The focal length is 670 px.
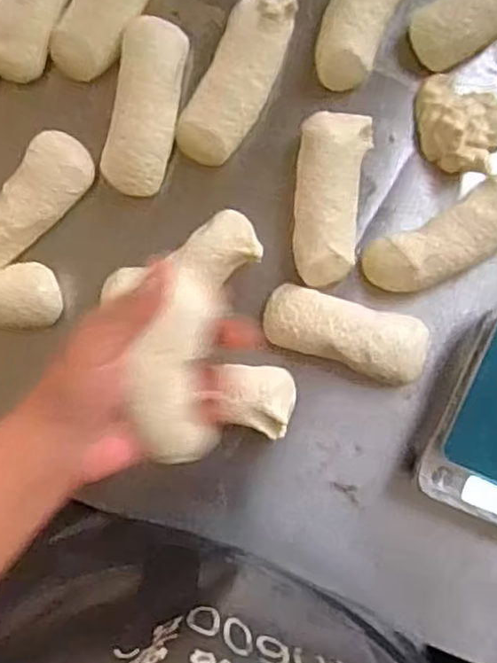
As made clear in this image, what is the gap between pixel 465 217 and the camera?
1.382 feet

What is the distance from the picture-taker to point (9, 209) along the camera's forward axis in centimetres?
43.1

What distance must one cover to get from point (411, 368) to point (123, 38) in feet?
0.92

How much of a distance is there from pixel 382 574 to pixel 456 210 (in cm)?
25.6

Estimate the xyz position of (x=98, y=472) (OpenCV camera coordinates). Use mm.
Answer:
(-76, 71, 337)

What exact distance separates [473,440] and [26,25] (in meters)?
0.39

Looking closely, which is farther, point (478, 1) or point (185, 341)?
point (478, 1)

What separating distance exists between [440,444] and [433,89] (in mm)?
228

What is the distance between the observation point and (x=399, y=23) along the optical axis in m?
0.45

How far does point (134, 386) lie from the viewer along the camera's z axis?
333 millimetres

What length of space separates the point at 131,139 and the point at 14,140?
0.316ft

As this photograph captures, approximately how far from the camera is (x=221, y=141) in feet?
1.43

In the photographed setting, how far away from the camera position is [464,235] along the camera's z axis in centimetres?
42.1

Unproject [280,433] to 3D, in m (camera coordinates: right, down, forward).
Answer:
(0.020, 0.066, 0.433)

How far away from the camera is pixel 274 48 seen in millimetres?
428

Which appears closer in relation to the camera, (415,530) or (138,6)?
(138,6)

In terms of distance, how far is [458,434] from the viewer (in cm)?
42.5

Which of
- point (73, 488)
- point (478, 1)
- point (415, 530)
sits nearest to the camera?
point (73, 488)

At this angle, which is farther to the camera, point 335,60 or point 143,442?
point 335,60

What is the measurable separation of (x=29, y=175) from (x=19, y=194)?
0.046 ft

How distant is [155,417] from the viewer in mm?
340

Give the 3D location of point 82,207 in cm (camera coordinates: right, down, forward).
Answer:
(-12.2, -9.1, 49.4)

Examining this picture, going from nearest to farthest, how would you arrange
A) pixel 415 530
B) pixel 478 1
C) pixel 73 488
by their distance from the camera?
1. pixel 73 488
2. pixel 478 1
3. pixel 415 530
